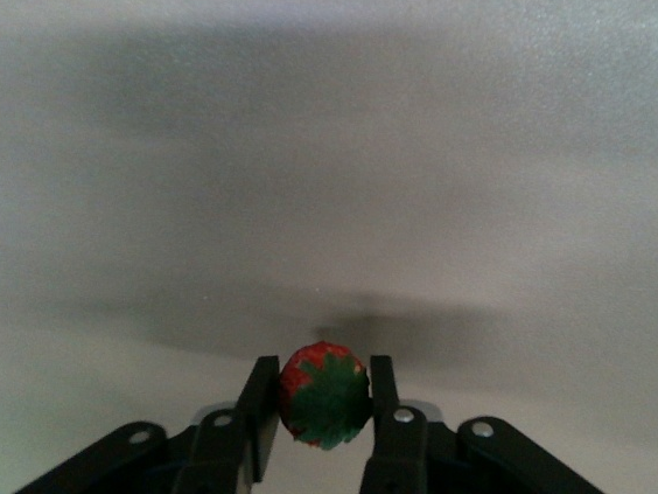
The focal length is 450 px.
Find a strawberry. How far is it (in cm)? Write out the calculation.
Position in the image: (323, 382)
Endpoints: (324, 342), (324, 449)
Apparent span = 449 - 342 = 107 px
True span ≈ 3.3 cm
Depth = focal length × true span / apparent span = 450 × 3.3 / 107 = 13.9 cm
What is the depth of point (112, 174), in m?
0.17
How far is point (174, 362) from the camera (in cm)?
19.5
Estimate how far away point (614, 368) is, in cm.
15.9
